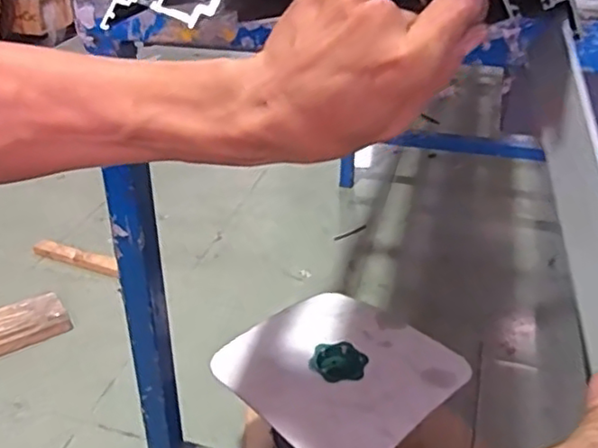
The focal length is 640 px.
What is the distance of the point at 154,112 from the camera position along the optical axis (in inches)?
12.93

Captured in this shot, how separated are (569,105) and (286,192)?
64.70 inches

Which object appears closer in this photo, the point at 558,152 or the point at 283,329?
the point at 558,152

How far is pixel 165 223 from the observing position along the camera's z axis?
5.976 ft

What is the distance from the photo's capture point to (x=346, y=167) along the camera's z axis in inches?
80.92

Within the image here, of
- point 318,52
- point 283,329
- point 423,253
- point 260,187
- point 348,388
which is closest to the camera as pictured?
point 318,52

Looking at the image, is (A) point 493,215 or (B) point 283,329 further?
(A) point 493,215

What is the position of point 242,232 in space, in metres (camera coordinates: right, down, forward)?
(-0.166, 0.023, 1.845)

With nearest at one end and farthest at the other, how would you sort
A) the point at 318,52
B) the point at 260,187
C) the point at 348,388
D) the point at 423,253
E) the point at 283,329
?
the point at 318,52 < the point at 348,388 < the point at 283,329 < the point at 423,253 < the point at 260,187

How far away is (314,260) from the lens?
1.756 meters

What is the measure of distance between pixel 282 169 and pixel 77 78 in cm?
169.3

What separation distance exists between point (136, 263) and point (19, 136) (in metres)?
0.395

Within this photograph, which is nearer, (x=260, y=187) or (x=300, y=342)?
(x=300, y=342)

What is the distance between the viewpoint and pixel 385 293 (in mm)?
1552

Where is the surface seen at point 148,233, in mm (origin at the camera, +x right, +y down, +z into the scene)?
(-165, 10, 685)

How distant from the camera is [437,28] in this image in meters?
0.298

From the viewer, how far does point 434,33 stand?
296 mm

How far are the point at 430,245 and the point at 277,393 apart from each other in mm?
900

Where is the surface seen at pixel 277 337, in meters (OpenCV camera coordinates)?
(-0.036, 0.185, 1.047)

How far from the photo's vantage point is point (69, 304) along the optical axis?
4.820 feet

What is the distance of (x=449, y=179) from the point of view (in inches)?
79.58

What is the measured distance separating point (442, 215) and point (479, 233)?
169 mm

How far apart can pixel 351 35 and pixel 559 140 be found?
0.113m
